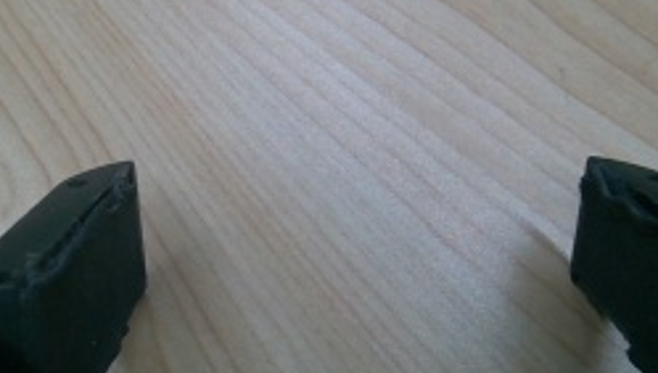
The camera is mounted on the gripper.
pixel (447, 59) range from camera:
0.13 meters.
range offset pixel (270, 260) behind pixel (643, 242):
0.03 meters.
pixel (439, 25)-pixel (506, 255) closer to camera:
Pixel (506, 255).
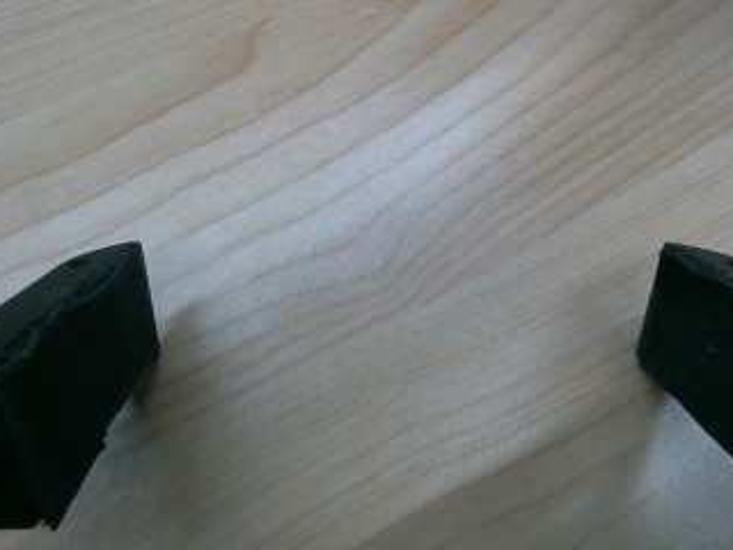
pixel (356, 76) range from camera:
0.12 meters.
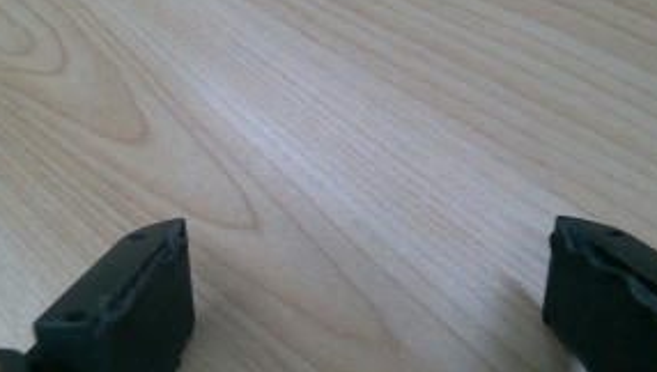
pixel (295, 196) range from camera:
0.12 meters.
